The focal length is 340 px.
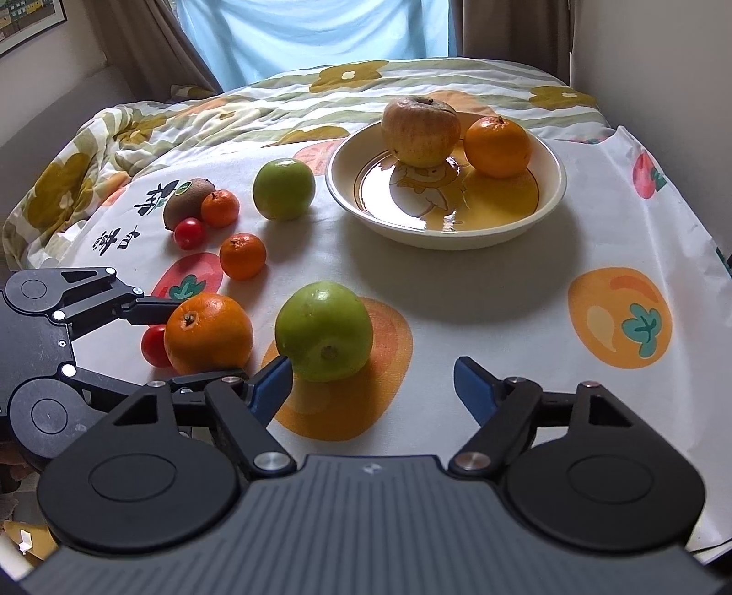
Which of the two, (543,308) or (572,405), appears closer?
(572,405)

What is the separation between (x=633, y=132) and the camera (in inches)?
29.06

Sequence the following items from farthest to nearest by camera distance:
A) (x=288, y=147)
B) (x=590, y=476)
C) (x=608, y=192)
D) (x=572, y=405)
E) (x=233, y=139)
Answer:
(x=233, y=139) > (x=288, y=147) > (x=608, y=192) > (x=572, y=405) > (x=590, y=476)

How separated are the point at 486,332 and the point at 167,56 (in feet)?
6.312

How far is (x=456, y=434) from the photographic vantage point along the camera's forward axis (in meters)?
0.160

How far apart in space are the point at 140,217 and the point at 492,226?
0.397 meters

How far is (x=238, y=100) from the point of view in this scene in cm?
107.0

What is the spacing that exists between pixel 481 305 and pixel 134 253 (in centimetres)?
34.2

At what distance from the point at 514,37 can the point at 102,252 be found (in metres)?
1.541

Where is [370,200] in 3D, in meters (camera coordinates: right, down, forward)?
(0.001, -0.068, 0.280)

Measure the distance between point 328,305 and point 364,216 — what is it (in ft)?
0.264

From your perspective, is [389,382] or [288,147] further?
[288,147]

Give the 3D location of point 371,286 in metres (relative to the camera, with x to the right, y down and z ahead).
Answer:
(0.001, 0.003, 0.230)

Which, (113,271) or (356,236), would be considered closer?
(113,271)

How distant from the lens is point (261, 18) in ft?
3.916

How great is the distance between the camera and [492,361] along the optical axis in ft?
0.599

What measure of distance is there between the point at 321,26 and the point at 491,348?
1.627 meters

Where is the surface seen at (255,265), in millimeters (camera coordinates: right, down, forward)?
(-84, -12, 243)

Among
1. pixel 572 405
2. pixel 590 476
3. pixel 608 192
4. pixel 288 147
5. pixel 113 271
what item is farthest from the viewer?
pixel 288 147

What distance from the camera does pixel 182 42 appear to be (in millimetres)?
1182

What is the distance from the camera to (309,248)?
0.864 ft

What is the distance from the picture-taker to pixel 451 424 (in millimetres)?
164

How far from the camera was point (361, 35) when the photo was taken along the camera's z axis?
126.1 centimetres
